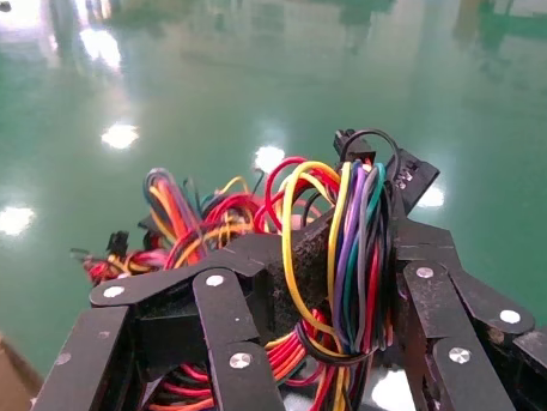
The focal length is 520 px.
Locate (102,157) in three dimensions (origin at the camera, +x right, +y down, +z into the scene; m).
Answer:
(-0.740, -0.211, 2.387)

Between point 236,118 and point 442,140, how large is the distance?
42.61 inches

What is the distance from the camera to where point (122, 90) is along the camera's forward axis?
9.650ft

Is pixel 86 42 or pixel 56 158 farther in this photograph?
pixel 86 42

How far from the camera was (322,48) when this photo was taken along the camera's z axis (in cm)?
364.7

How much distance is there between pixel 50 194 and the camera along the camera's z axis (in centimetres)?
216.1

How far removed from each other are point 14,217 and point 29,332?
1.916 ft

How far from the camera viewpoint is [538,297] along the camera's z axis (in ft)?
5.754

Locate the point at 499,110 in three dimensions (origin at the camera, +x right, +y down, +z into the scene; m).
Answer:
(1.337, -0.560, 2.940)

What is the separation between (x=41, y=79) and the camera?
9.808ft

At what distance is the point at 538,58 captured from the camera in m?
3.639

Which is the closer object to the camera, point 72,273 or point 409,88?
point 72,273

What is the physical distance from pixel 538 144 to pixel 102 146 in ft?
7.122

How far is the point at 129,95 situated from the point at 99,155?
1.992 feet

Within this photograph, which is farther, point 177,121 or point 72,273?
point 177,121

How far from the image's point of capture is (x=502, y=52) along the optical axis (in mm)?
3706

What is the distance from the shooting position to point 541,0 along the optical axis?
487.9 cm

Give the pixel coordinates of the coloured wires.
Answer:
[351,264]
